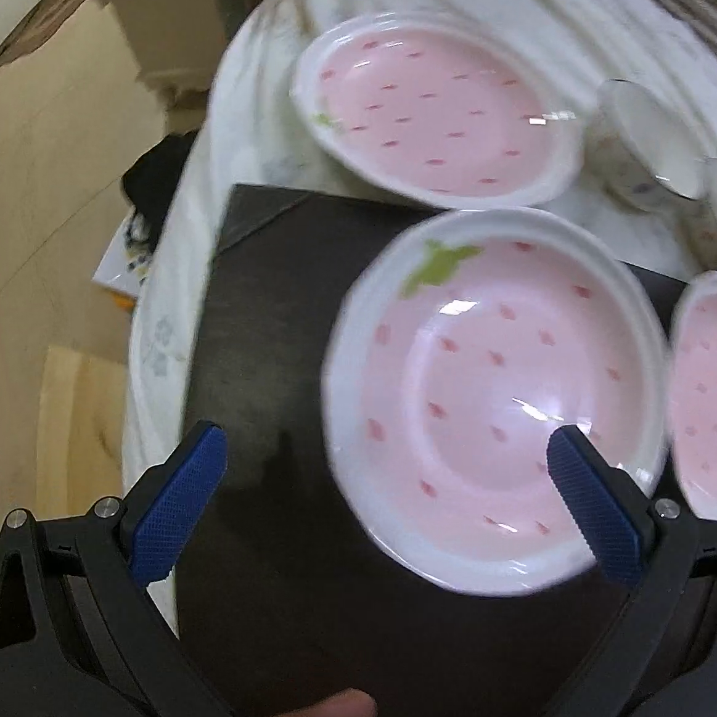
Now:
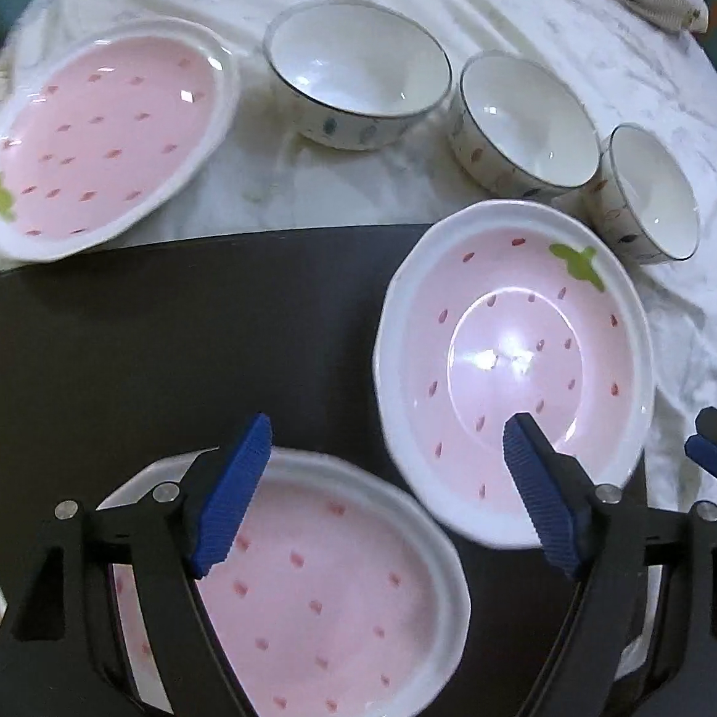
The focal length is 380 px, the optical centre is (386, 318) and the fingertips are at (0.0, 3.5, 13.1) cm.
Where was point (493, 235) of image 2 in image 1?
[714, 297]
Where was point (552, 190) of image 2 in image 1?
out of view
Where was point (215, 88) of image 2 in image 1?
[550, 121]
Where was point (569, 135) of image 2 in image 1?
out of view
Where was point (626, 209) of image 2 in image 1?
out of view
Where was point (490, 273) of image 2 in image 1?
[707, 324]
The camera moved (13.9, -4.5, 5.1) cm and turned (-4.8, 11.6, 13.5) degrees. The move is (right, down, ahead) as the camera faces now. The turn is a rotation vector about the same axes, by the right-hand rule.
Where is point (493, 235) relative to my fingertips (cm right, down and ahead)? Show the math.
In image 1: (714, 297)
Lens distortion: too large to triangulate
Depth ≈ 20.5 cm
Right of the camera ≈ 6.1 cm
Down from the camera ≈ -4.7 cm
Offset = (right, down, depth) - fingertips = (6.1, -4.7, 20.5) - (0.0, 3.5, 13.1) = (6.1, -8.2, 7.4) cm
Between the fingers? no
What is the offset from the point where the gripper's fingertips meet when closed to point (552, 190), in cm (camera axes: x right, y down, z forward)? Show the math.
In image 1: out of view, so can't triangulate
Depth ≈ 20.5 cm
Right of the camera ≈ 10.0 cm
Down from the camera ≈ -7.7 cm
Offset = (right, down, depth) - fingertips = (10.0, -7.7, 20.5) - (0.0, 3.5, 13.1) = (10.0, -11.2, 7.4) cm
Between the fingers? no
